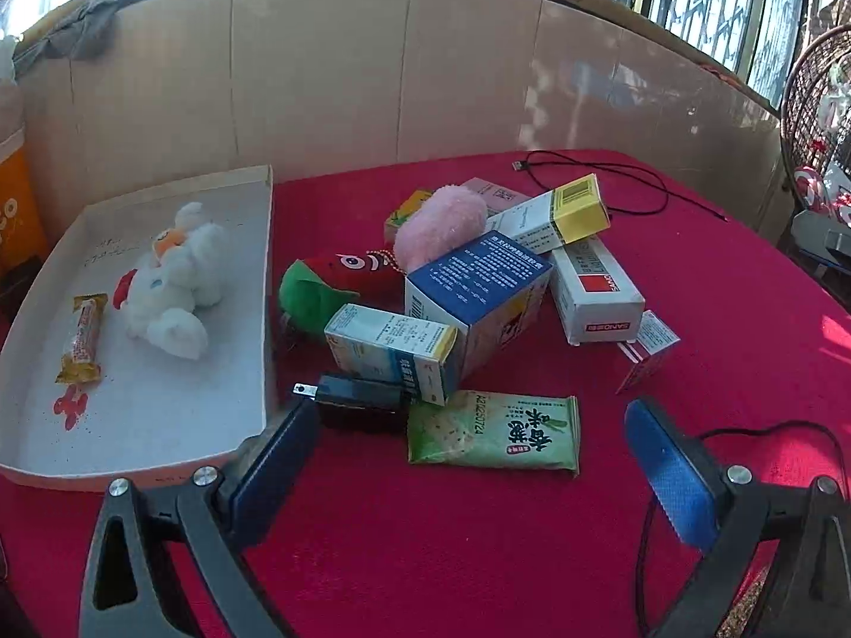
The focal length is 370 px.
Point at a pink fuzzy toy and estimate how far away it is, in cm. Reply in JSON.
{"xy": [451, 217], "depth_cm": 22.3}
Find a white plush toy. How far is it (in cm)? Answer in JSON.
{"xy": [179, 276], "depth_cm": 17.9}
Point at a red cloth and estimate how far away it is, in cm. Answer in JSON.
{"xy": [388, 558], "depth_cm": 12.8}
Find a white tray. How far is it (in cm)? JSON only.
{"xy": [179, 400], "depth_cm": 15.9}
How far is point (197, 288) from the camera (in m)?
0.197
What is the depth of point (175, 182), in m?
0.278
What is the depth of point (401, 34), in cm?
34.2
